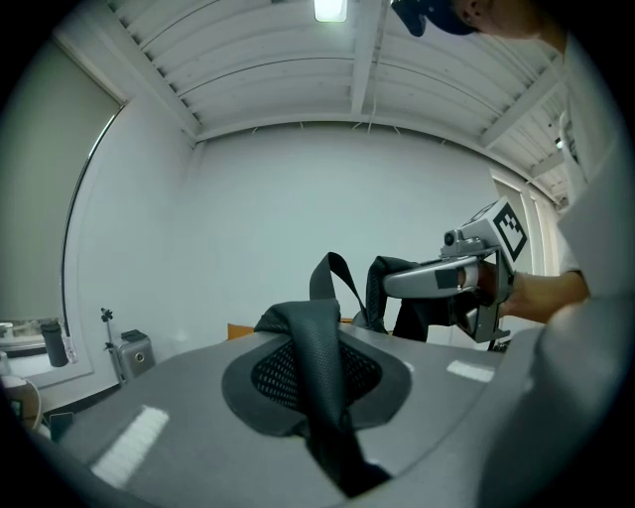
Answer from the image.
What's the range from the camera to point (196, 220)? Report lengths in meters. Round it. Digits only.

1.35

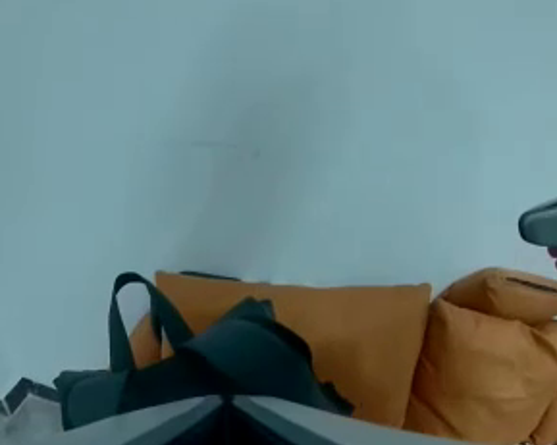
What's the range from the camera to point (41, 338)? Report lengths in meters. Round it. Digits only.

0.70

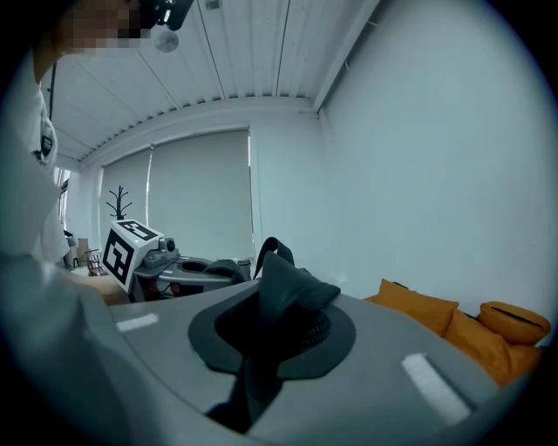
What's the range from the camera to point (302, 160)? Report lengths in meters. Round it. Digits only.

1.65

